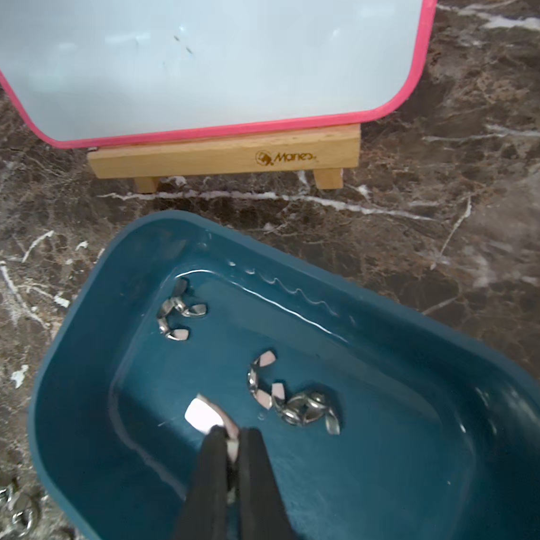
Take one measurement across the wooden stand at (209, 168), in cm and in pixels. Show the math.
True size ≈ 18.0 cm
Edge pixels: (107, 178), (358, 155)
Size in the image = √((358 − 107)² + (178 − 155)²) = 252 px
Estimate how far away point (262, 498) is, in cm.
7.0
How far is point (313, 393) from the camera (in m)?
0.199
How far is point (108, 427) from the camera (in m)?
0.230
